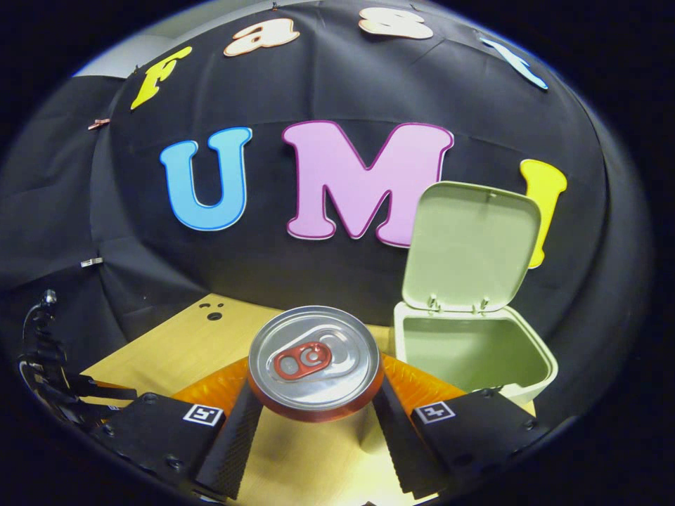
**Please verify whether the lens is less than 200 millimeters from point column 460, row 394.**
Yes

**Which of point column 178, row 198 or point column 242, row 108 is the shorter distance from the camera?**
Point column 242, row 108, by the look of it.

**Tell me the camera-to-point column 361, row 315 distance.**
About 639 millimeters from the camera.

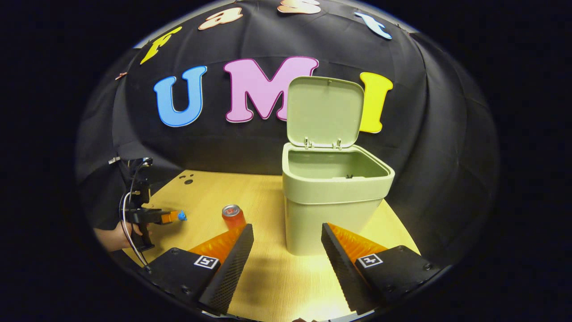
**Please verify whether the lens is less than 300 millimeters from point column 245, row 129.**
No

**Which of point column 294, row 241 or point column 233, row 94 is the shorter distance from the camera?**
Point column 294, row 241, by the look of it.

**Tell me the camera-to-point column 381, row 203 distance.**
About 491 millimeters from the camera.

